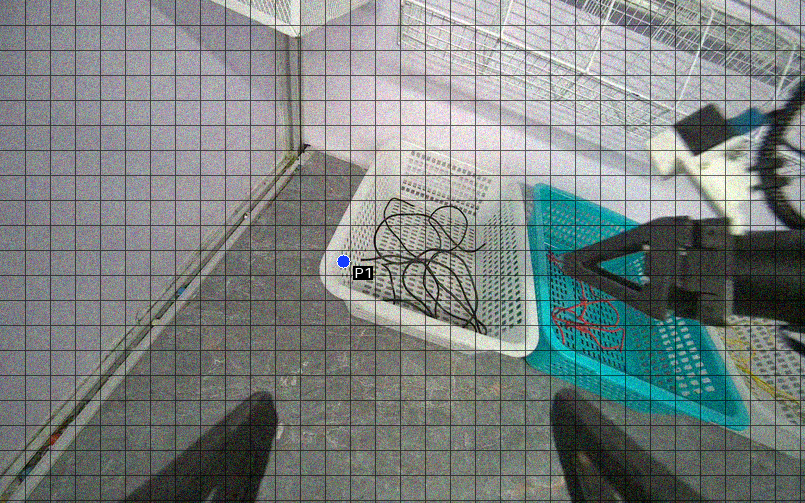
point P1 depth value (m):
0.358
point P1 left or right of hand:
left
